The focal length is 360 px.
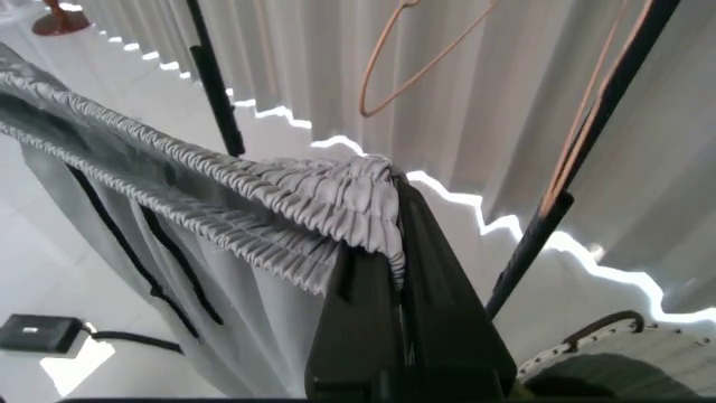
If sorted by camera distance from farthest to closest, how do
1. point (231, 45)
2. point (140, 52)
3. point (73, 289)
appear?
point (140, 52), point (231, 45), point (73, 289)

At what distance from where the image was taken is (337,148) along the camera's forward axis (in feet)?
5.447

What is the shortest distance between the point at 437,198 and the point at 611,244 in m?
0.597

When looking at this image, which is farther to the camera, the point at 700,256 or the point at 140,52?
the point at 140,52

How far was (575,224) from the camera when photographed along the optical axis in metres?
1.199

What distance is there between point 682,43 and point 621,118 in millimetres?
193

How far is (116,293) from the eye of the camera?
1.203 meters

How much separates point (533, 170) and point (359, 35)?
2.427 feet

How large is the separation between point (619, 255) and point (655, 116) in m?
0.486

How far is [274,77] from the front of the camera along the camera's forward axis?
1.735 meters

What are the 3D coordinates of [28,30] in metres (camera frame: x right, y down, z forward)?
(-2.295, -1.208, 2.496)

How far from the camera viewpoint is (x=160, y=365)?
1.048 metres

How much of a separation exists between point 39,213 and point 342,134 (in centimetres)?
130.1

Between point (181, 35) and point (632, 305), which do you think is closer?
point (632, 305)

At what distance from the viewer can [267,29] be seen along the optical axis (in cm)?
155.3

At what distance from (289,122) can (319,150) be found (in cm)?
27.2

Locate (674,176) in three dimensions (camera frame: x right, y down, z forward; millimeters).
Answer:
(821, -67, 910)

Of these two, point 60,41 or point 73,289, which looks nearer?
point 73,289

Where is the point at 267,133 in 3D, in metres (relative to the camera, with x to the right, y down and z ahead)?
(-0.418, -0.330, 1.732)

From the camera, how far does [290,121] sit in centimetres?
179.4

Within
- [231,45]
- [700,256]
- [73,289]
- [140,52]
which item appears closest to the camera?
[700,256]

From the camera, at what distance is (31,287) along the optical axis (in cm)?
122.8

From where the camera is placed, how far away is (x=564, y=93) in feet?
3.122
